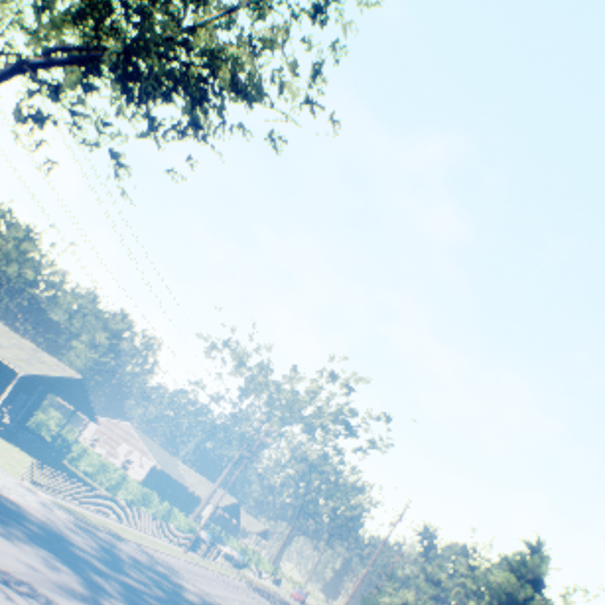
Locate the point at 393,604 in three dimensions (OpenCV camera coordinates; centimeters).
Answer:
(591, 1981, 3908)

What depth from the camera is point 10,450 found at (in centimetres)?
3697

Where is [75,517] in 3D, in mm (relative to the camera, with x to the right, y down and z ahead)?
(-10870, 10299, 27837)

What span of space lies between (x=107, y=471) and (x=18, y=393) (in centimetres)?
1130

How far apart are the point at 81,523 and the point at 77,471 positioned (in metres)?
27.2

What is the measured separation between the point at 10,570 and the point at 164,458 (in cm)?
6000

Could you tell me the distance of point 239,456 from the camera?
2196 inches

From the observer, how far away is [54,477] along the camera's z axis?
99.3 feet

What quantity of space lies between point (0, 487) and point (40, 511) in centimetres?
191

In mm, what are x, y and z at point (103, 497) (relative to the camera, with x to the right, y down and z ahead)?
(-11921, 11700, 35117)

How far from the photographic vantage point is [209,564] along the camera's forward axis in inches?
1929

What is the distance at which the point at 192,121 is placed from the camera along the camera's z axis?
2762cm

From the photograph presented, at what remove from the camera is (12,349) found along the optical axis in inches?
1731

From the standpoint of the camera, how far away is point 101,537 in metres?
27.8

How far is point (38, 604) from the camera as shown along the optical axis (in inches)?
521

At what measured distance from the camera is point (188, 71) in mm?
22961
